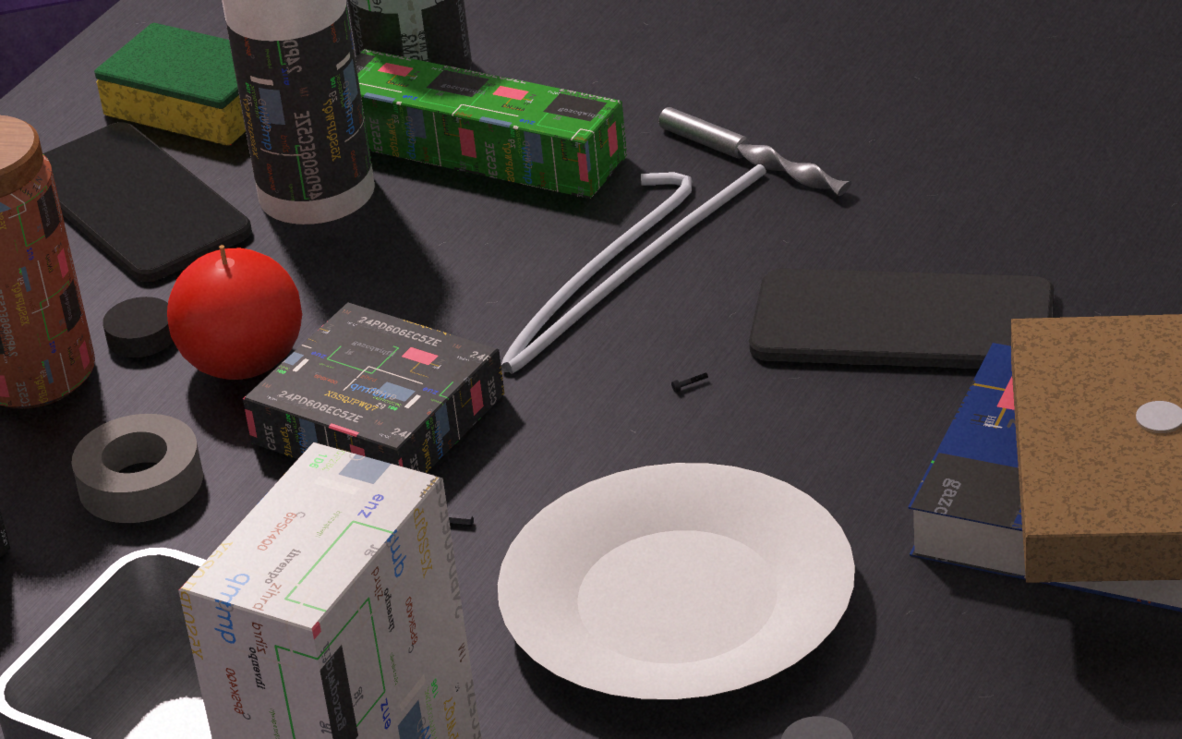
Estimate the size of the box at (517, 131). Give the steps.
Actual span ≈ 15.0 cm
Opposite edges: (362, 100), (626, 154)
Apparent span = √((626 - 362)² + (154 - 100)²) = 269 px
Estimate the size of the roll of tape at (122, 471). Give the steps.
Actual span ≈ 6.0 cm
Opposite edges: (75, 482), (199, 454)
Apparent span = √((199 - 75)² + (482 - 454)²) = 127 px
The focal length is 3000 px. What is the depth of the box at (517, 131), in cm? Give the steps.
Depth = focal length × actual span / apparent span = 3000 × 15.0 / 269 = 167.3 cm
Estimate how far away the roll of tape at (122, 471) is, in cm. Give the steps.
Depth = focal length × actual span / apparent span = 3000 × 6.0 / 127 = 141.7 cm
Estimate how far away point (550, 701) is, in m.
1.31
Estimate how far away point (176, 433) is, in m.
1.46
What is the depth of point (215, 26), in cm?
180.9
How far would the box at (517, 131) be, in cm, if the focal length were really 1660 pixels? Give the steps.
Depth = focal length × actual span / apparent span = 1660 × 15.0 / 269 = 92.6 cm
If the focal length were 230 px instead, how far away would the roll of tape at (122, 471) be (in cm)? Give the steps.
Depth = focal length × actual span / apparent span = 230 × 6.0 / 127 = 10.9 cm
